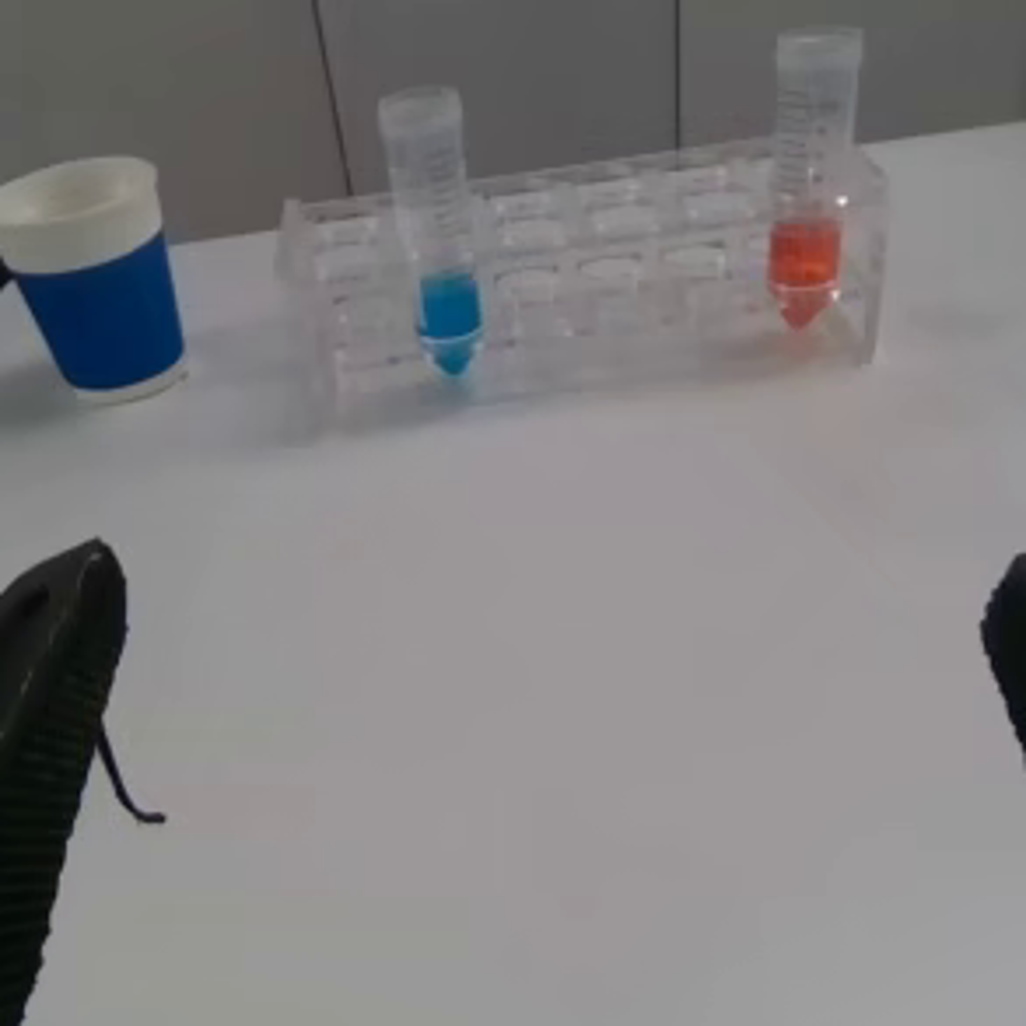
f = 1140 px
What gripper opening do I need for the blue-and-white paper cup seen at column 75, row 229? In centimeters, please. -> Approximately 6.5 cm.
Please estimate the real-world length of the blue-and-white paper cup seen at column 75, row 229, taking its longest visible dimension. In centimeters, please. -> Approximately 10.5 cm.
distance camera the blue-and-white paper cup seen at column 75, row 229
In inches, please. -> Approximately 18.4 in.
